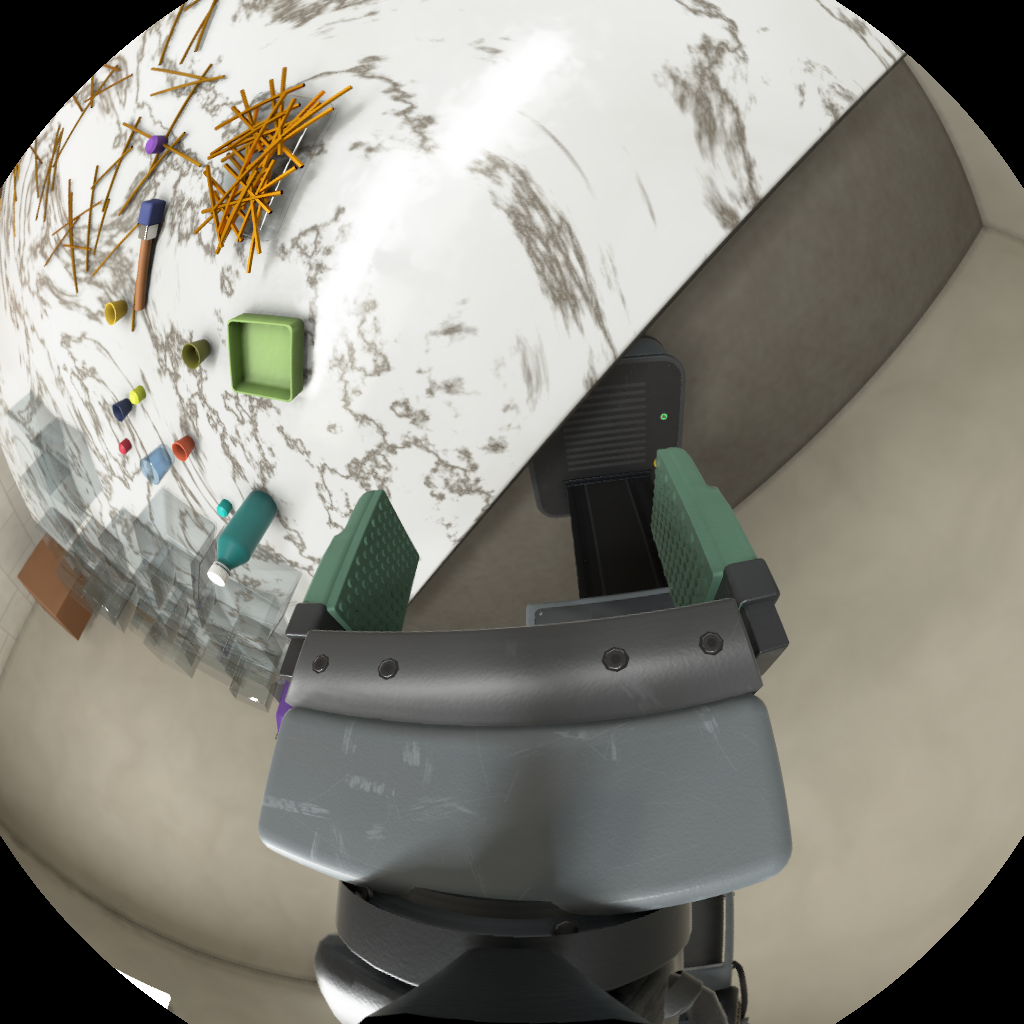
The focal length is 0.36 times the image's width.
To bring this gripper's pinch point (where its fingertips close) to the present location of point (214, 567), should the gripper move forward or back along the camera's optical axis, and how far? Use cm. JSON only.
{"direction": "forward", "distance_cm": 22.7}

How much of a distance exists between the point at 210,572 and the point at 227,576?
2.5cm

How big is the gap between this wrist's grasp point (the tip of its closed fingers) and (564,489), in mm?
966

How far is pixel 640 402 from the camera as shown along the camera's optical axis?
2.902 ft

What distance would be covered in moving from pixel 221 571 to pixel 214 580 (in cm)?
2.3

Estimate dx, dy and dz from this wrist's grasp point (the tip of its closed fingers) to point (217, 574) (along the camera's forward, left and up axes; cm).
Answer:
(22.4, 38.0, -8.1)

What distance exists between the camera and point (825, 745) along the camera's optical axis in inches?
25.85

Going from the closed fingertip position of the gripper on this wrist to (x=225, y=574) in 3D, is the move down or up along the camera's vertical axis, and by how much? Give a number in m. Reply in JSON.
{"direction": "down", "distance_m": 0.082}

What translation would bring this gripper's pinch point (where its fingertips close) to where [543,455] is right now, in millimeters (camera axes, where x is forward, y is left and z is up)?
(880, -84, 157)

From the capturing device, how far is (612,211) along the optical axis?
230mm

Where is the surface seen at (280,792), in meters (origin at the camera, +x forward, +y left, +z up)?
(0.045, 0.044, -0.053)

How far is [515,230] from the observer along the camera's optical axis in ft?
0.816

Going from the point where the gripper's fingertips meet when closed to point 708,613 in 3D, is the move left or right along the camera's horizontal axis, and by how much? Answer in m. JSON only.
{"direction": "right", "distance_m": 0.033}

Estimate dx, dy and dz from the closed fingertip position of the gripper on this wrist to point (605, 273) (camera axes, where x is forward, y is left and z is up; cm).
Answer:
(14.0, -8.0, 21.3)

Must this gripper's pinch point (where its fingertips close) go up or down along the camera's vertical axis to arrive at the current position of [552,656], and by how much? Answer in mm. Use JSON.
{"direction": "down", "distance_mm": 27}

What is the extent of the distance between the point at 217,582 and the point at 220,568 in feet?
0.078

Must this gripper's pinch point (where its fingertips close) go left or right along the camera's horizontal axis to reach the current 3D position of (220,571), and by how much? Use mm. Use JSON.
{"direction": "left", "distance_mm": 379}

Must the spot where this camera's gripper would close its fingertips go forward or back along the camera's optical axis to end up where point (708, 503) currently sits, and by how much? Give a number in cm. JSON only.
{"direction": "back", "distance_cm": 4.3}

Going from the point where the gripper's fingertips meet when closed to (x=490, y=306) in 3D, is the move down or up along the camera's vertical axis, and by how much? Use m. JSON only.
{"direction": "up", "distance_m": 0.188}

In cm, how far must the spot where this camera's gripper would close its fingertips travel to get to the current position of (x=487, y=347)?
25.2
